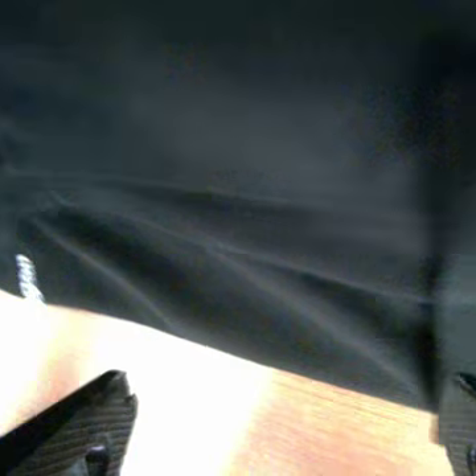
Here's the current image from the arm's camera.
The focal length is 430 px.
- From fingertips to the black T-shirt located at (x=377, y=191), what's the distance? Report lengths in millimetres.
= 76
